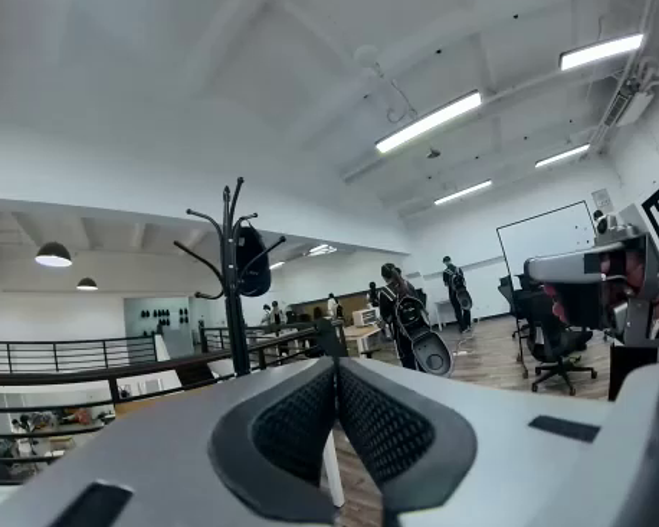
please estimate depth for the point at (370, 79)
2020 millimeters
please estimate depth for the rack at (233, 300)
649 millimeters
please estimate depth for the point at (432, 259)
5072 millimeters
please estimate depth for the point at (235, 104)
2134 millimeters
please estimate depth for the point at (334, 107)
2391 millimeters
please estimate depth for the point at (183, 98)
1749 millimeters
